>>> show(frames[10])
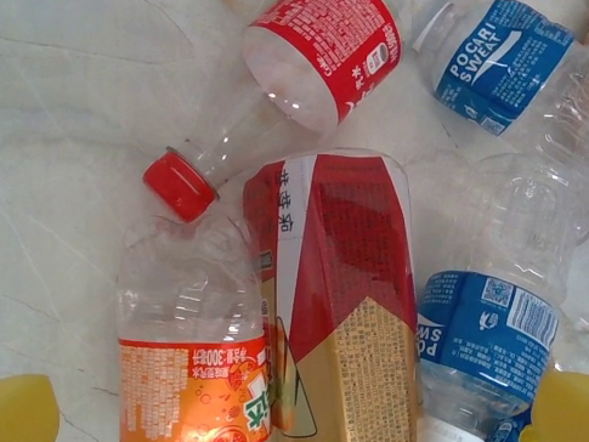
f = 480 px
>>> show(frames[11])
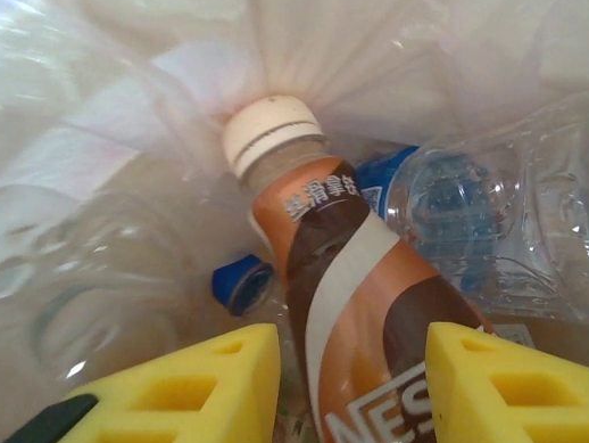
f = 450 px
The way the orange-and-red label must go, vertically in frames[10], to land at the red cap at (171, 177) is up.
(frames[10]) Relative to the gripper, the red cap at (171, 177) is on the left.
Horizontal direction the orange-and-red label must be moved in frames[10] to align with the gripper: right.
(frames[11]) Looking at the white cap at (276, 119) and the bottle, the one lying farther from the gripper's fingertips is the white cap.
